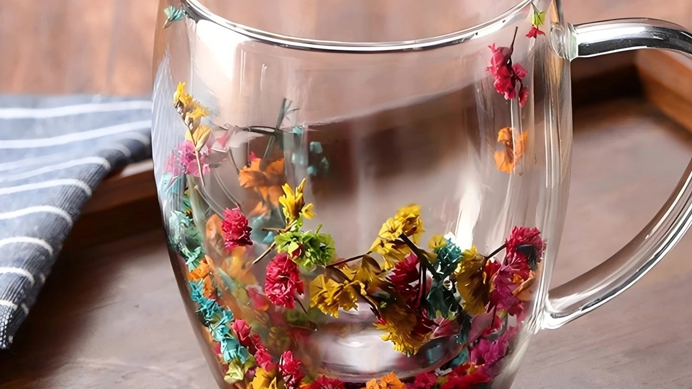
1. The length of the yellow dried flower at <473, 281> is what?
0.014 meters
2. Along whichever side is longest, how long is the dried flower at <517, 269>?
0.018 meters
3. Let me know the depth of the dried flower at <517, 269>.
0.361 meters
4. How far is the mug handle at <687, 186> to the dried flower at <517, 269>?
0.046 meters
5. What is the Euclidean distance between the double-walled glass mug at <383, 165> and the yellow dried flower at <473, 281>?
0.034 meters
